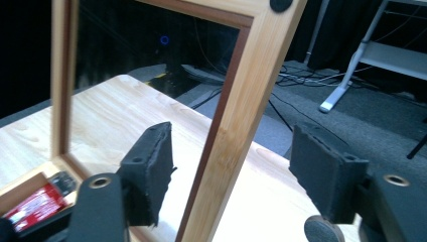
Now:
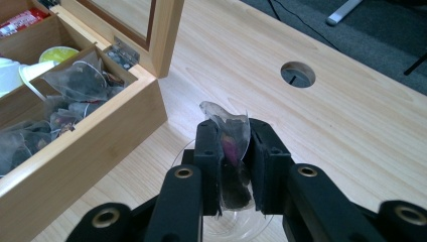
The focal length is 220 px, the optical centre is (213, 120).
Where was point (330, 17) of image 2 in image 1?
[322, 105]
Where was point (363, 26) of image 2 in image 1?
[354, 112]
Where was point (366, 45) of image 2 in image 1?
[361, 130]
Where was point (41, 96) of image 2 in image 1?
out of view
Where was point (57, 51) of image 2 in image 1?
out of view
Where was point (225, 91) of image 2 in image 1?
out of view
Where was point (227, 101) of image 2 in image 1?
out of view
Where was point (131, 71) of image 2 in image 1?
out of view
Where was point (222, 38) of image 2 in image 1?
[236, 188]
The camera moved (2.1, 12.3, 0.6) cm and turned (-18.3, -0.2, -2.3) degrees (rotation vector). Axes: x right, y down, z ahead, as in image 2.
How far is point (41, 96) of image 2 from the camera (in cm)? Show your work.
Same point in image 1: out of view, so can't triangulate
Estimated depth ≈ 20.3 cm
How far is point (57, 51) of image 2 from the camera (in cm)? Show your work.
Same point in image 1: out of view, so can't triangulate
Estimated depth ≈ 23.2 cm
